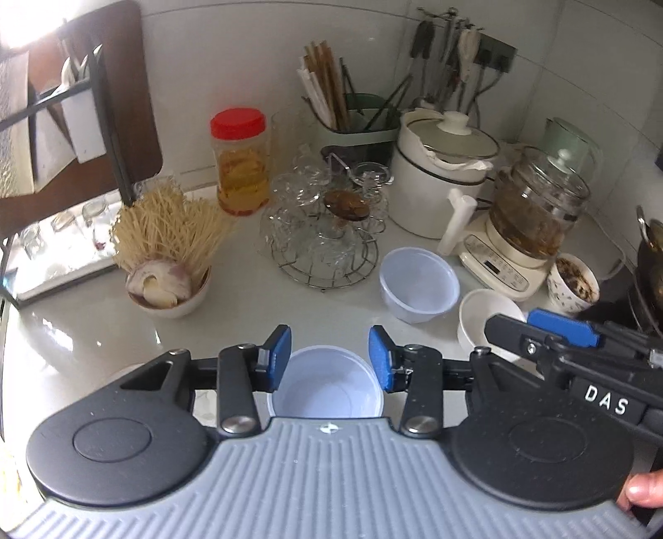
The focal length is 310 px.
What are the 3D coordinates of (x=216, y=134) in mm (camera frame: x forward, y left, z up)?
(430, 176, 195)

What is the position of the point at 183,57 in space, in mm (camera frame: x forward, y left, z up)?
(367, 228, 316)

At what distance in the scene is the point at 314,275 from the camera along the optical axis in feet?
1.474

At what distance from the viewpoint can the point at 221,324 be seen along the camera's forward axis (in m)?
0.383

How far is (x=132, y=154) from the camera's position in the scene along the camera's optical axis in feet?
1.236

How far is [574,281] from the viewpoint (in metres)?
0.488

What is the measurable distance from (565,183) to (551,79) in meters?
0.684

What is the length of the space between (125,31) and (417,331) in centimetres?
59.8

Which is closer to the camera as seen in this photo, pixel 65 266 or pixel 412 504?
pixel 412 504

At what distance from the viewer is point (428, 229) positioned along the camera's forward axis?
52.2cm

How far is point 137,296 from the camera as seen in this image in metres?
0.316

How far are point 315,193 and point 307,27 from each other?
0.317m

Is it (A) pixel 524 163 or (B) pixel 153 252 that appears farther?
(A) pixel 524 163

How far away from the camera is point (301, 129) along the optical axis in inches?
20.26

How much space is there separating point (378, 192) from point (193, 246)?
267 mm

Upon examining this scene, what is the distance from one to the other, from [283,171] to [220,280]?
0.222 metres

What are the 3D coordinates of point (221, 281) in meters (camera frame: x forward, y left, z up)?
(0.427, 0.156, -0.029)

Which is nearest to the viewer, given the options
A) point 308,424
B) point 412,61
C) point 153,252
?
point 308,424

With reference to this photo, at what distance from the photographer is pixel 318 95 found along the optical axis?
1.413 ft

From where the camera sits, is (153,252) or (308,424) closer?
(308,424)

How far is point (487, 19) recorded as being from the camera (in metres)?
0.511

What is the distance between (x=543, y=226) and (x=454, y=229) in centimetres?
16.3

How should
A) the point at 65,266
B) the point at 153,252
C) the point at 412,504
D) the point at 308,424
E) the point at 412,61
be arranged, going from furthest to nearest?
the point at 412,61
the point at 65,266
the point at 153,252
the point at 308,424
the point at 412,504
